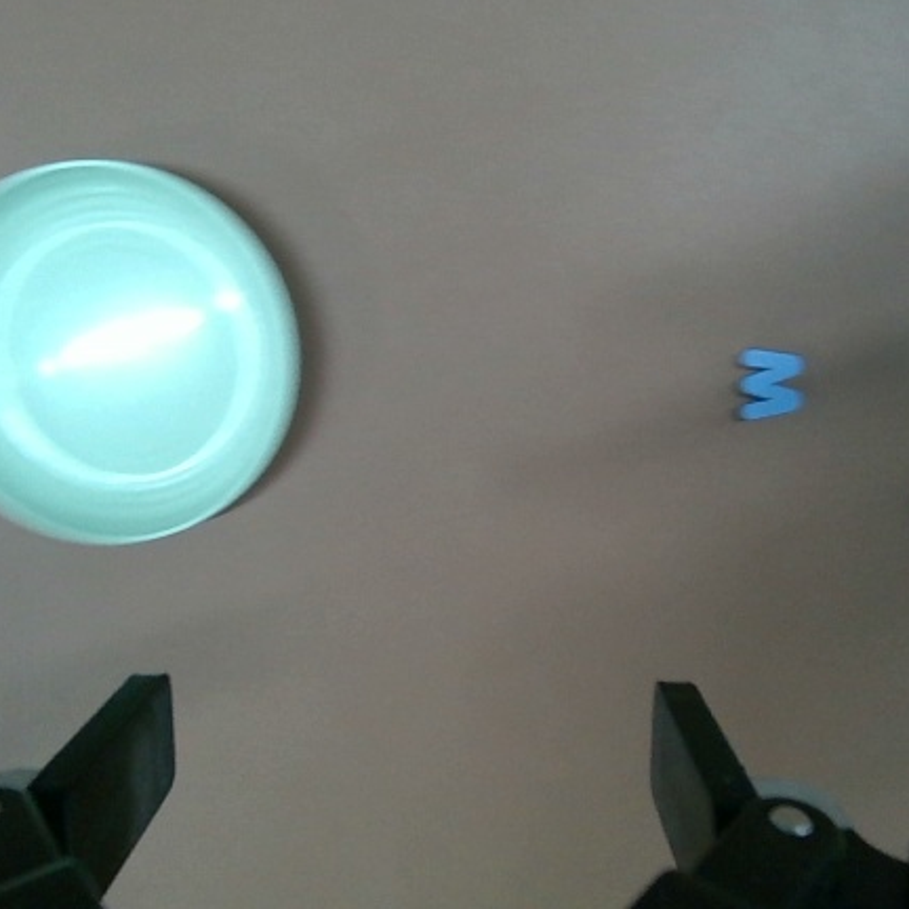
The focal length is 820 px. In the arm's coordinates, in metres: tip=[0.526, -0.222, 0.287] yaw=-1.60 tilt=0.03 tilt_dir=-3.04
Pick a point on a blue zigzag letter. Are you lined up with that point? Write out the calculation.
Blue zigzag letter: pixel (775, 398)
Where the gripper would land: (445, 461)
Gap right in the image ≈ 0.183 m
Gap up in the image ≈ 0.032 m
Image right, in the arm's axes = (cos(yaw), sin(yaw)) = (cos(-1.60), sin(-1.60)) = (-0.029, -1.000)
Image up, in the arm's axes = (-sin(yaw), cos(yaw)) = (1.000, -0.029)
Move = gap right · image right + gap up · image up = 0.183 · (-0.029, -1.000) + 0.032 · (1.000, -0.029) = (0.027, -0.184) m
Goal = tip + move = (0.526, -0.222) + (0.027, -0.184) = (0.553, -0.406) m
Distance to move = √(0.027² + (-0.184)²) = 0.186 m
Lined up (within 0.02 m)? 0.186 ≥ 0.02, so no
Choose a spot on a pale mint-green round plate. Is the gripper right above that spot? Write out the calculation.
Pale mint-green round plate: pixel (102, 346)
Where the gripper would land: (445, 461)
Gap right in the image ≈ -0.185 m
Gap up in the image ≈ 0.070 m
Image right, in the arm's axes = (cos(yaw), sin(yaw)) = (cos(-1.60), sin(-1.60)) = (-0.029, -1.000)
Image up, in the arm's axes = (-sin(yaw), cos(yaw)) = (1.000, -0.029)
Move = gap right · image right + gap up · image up = -0.185 · (-0.029, -1.000) + 0.070 · (1.000, -0.029) = (0.075, 0.183) m
Goal = tip + move = (0.526, -0.222) + (0.075, 0.183) = (0.601, -0.039) m
Distance to move = √(0.075² + 0.183²) = 0.198 m
Lined up (within 0.02 m)? 0.198 ≥ 0.02, so no
